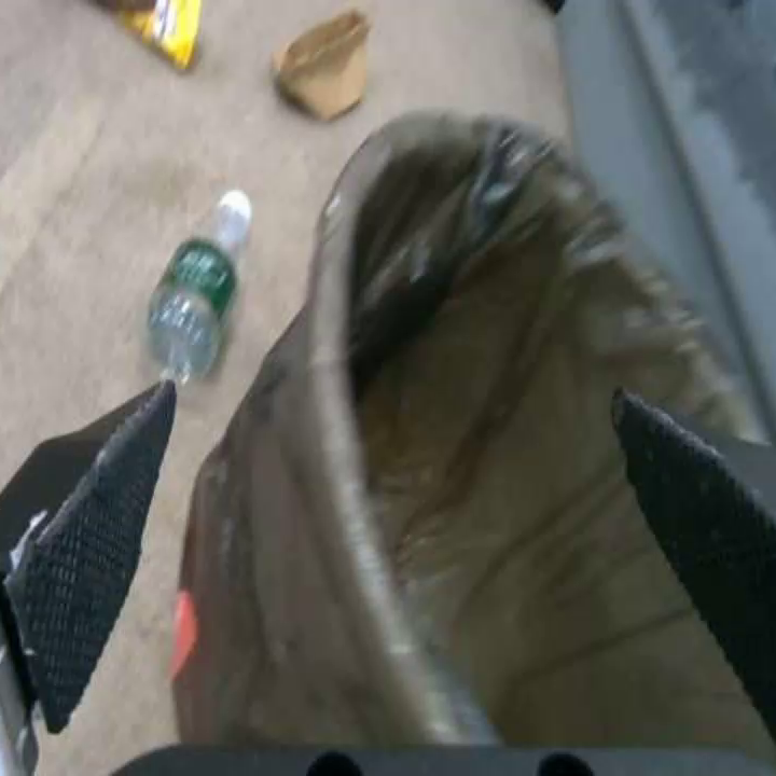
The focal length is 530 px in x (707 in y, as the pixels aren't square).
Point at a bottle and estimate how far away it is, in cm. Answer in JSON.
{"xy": [195, 304], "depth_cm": 36.3}
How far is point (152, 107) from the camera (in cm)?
48.7
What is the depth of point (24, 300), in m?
0.35
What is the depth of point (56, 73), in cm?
44.6
